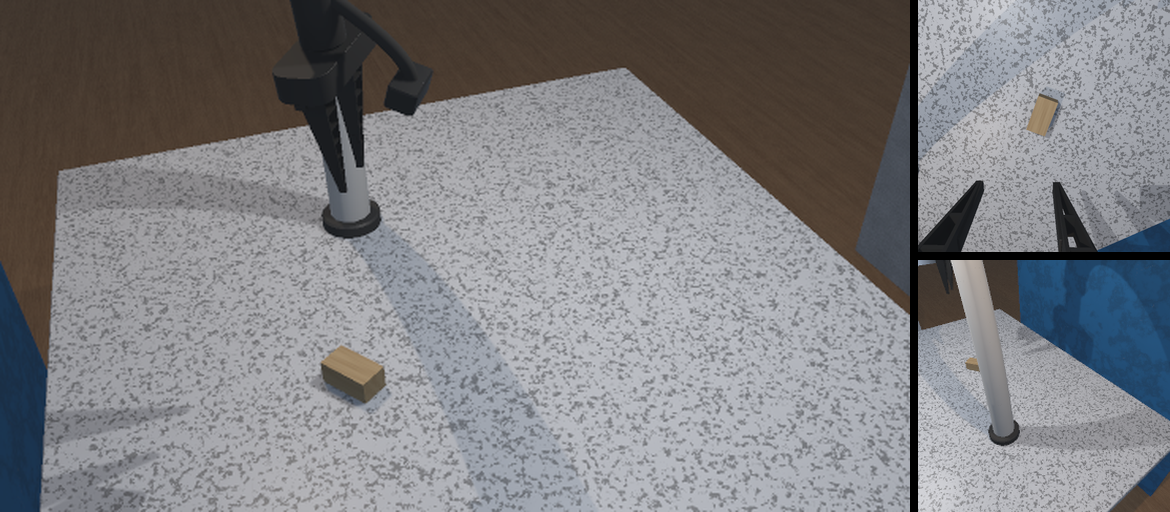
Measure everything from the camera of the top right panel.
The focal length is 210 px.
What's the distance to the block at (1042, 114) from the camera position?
38.6 cm
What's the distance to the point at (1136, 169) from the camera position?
44.7 cm
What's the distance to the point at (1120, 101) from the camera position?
40.6 cm
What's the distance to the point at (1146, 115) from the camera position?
41.2 cm
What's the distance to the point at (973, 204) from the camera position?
10.2 cm
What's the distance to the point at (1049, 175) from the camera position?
46.0 cm
